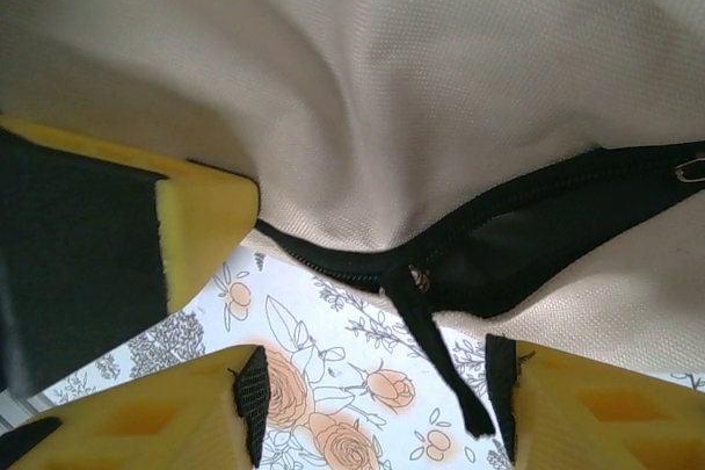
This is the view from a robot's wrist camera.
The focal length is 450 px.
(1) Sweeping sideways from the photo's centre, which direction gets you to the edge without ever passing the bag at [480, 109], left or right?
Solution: Left.
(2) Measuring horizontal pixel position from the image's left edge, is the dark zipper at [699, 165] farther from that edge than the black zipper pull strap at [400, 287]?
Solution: Yes.
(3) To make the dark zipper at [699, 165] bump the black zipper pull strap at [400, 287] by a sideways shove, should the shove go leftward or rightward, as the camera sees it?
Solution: Leftward.
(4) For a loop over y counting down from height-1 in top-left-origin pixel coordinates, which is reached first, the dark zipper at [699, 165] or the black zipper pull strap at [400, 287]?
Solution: The black zipper pull strap.
